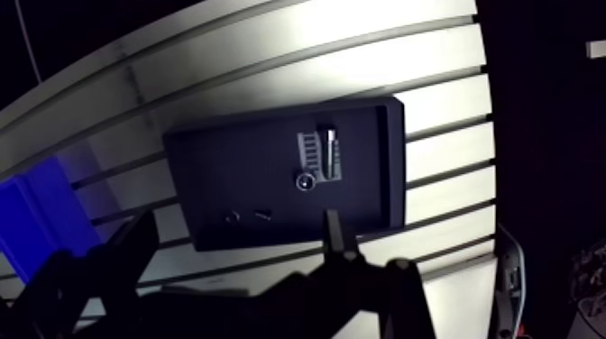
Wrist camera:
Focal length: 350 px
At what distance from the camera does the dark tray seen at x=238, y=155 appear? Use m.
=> Around 0.318 meters
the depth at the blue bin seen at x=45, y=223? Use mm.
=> Around 280 millimeters
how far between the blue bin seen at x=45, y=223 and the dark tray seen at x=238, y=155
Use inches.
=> Around 8.5 inches
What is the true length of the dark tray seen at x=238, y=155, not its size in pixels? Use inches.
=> Around 8.2 inches
